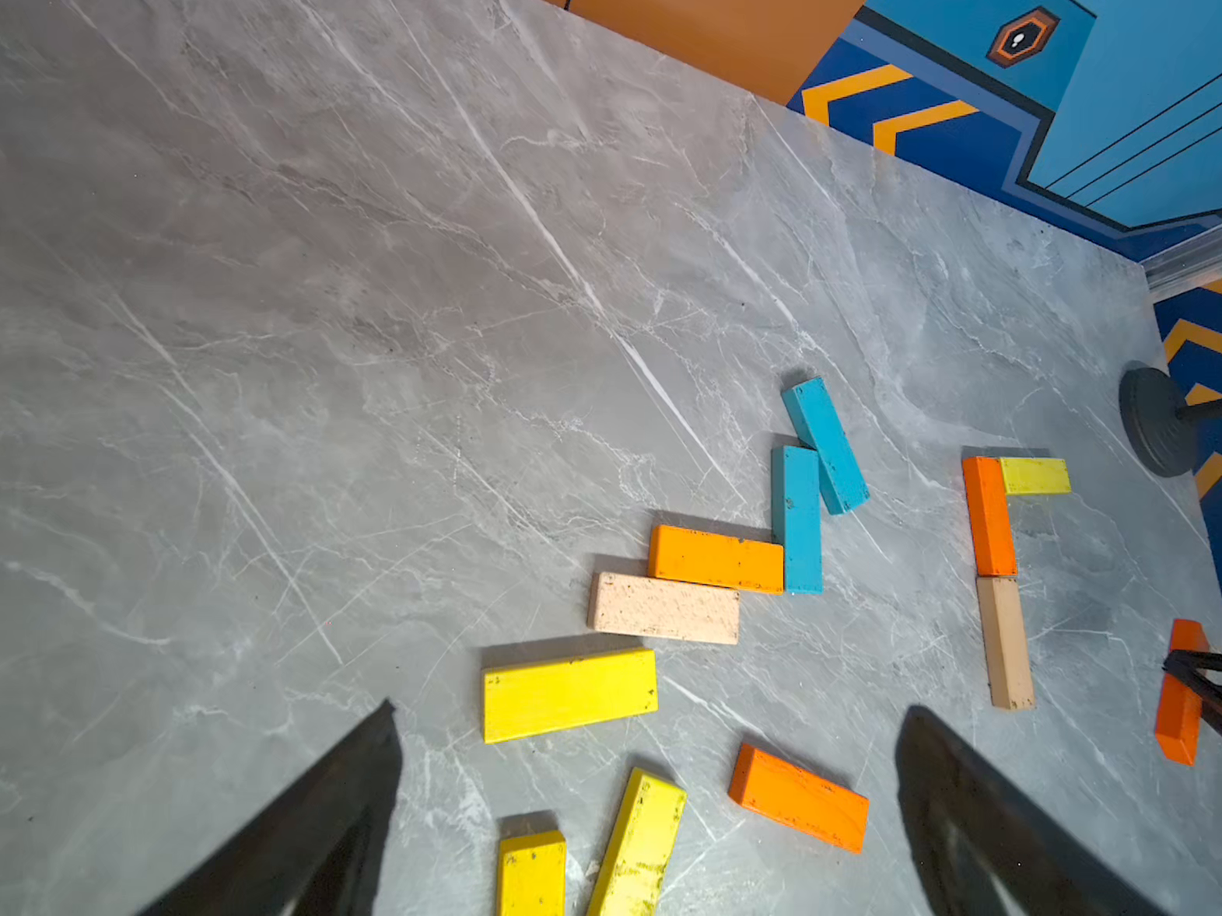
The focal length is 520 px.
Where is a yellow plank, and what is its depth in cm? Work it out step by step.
Location: (532, 859)
Edge pixels: (498, 873), (565, 873)
Size in pixels = 565 - 498 = 67 px
Actual size ~ 3.0 cm
Distance = focal length * actual size / size in pixels = 520 * 3.0 / 67 = 23.3 cm
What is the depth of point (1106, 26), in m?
0.402
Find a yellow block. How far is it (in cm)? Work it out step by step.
Location: (537, 697)
Edge pixels: (484, 707), (656, 683)
Size in pixels = sqrt((656 - 484)**2 + (707 - 683)**2) = 174 px
Actual size ~ 8.7 cm
Distance = focal length * actual size / size in pixels = 520 * 8.7 / 174 = 26.0 cm
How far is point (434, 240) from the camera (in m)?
0.298
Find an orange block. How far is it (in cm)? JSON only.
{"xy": [781, 791], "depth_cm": 29.4}
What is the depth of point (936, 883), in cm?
8.5
